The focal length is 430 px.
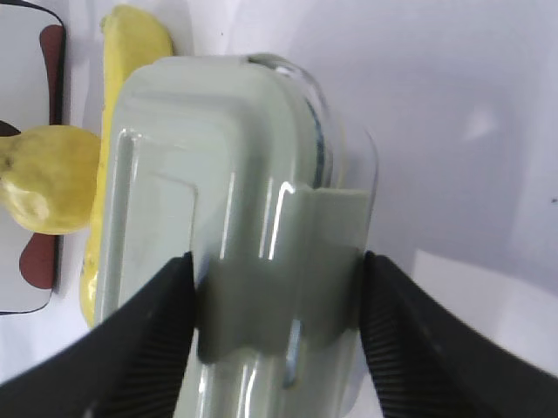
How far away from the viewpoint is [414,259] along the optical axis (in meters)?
0.146

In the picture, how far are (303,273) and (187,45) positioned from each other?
0.578 feet

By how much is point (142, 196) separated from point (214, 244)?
0.154 ft

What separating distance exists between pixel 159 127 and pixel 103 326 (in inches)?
2.65

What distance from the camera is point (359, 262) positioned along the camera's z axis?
11.8 centimetres

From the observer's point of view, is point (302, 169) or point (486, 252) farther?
point (486, 252)

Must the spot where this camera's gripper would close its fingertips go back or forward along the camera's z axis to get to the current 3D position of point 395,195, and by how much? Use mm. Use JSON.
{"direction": "forward", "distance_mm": 31}

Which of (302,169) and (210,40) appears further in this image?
(210,40)

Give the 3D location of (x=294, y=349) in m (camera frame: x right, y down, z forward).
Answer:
(0.003, 0.038, 0.105)

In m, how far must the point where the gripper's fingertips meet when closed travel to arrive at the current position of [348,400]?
0.074

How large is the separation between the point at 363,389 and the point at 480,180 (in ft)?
0.287

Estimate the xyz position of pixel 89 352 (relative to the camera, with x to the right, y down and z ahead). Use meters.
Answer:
(-0.032, 0.027, 0.073)

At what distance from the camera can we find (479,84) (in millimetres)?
132

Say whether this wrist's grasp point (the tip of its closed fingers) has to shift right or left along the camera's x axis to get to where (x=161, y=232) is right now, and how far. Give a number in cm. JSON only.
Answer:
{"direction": "left", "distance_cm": 3.7}

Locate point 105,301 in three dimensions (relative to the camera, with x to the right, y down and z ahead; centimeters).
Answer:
(-6.6, 4.1, 16.1)

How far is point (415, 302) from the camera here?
9.0 cm

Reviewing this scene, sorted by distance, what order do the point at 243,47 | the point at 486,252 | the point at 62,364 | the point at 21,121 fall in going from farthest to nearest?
the point at 21,121
the point at 243,47
the point at 486,252
the point at 62,364

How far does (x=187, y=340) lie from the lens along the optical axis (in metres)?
0.106

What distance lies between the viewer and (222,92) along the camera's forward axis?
114 mm

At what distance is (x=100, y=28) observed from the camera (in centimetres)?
31.1

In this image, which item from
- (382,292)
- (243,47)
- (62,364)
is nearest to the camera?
(62,364)

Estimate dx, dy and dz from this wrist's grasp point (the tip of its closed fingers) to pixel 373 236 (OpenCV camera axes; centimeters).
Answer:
(3.5, -0.9, 3.6)

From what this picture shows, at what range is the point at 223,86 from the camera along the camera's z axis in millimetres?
115

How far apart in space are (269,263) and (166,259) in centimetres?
4.6

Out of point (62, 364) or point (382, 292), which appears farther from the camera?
point (382, 292)

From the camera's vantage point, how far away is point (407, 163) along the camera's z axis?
14.8cm

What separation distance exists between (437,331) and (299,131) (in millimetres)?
53
